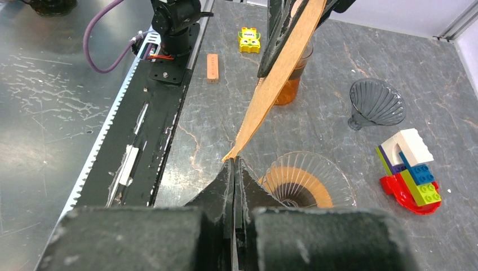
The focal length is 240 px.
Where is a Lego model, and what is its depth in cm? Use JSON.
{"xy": [408, 183], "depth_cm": 43.4}
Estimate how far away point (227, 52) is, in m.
0.585
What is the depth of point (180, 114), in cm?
49.6
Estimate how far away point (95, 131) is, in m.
0.451
